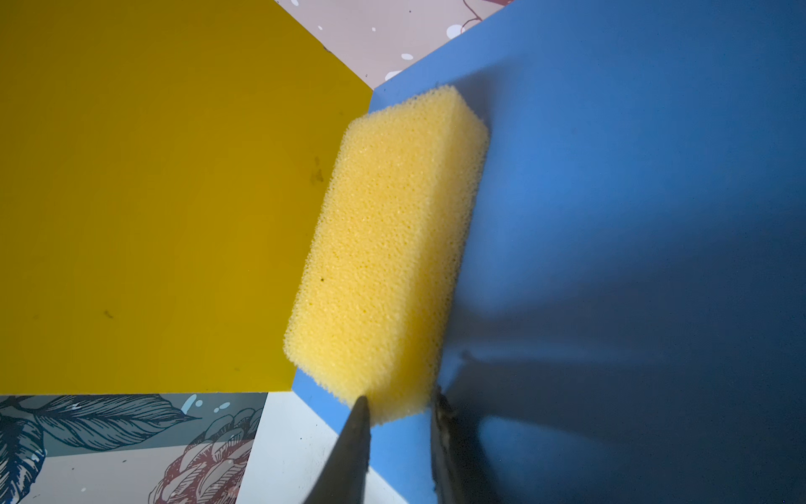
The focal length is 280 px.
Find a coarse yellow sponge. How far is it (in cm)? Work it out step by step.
Position in the image: (388, 244)
Edge pixels: (348, 405), (422, 94)
Size in pixels = sqrt((422 - 348)**2 + (405 - 94)**2) = 320 px
Physical size ~ 10.9 cm
Depth = focal length * physical size / size in pixels = 280 * 10.9 / 320 = 9.5 cm
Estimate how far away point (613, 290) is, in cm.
7.5
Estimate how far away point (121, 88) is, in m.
0.119
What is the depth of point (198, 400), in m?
0.483
